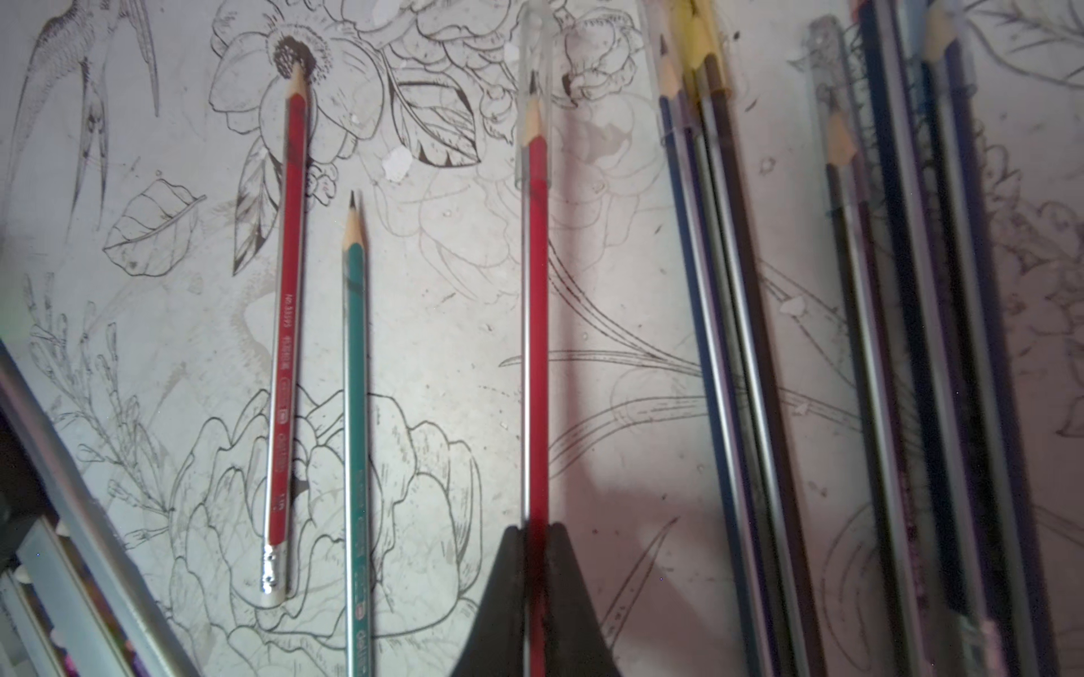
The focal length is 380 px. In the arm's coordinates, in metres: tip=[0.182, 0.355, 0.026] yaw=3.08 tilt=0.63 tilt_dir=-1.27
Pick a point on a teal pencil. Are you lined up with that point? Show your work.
Teal pencil: at (355, 374)
Where the gripper would land if lowered straight down: (549, 525)
Offset right in the picture ≈ -0.065 m
Offset up in the picture ≈ 0.041 m
Picture right, in the arm's axes = (cos(yaw), sin(yaw)) = (cos(3.08), sin(3.08)) = (-0.998, 0.062)
Picture up, in the arm's axes = (-sin(yaw), cos(yaw)) = (-0.062, -0.998)
Move = offset right × picture right + offset up × picture up = -0.065 × (-0.998, 0.062) + 0.041 × (-0.062, -0.998) = (0.062, -0.045) m
Goal = tip + move = (0.182, 0.355) + (0.062, -0.045) = (0.244, 0.310) m
Distance to move = √(0.062² + (-0.045)²) = 0.077 m
Lined up (within 0.02 m)? 0.077 ≥ 0.02, so no
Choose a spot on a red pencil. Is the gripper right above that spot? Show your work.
Red pencil: at (291, 229)
Where the gripper would land if lowered straight down: (549, 525)
Offset right in the picture ≈ -0.094 m
Offset up in the picture ≈ 0.089 m
Picture right, in the arm's axes = (cos(yaw), sin(yaw)) = (cos(3.08), sin(3.08)) = (-0.998, 0.062)
Picture up, in the arm's axes = (-sin(yaw), cos(yaw)) = (-0.062, -0.998)
Move = offset right × picture right + offset up × picture up = -0.094 × (-0.998, 0.062) + 0.089 × (-0.062, -0.998) = (0.088, -0.095) m
Goal = tip + move = (0.182, 0.355) + (0.088, -0.095) = (0.270, 0.260) m
Distance to move = √(0.088² + (-0.095)²) = 0.129 m
Lined up (within 0.02 m)? 0.129 ≥ 0.02, so no
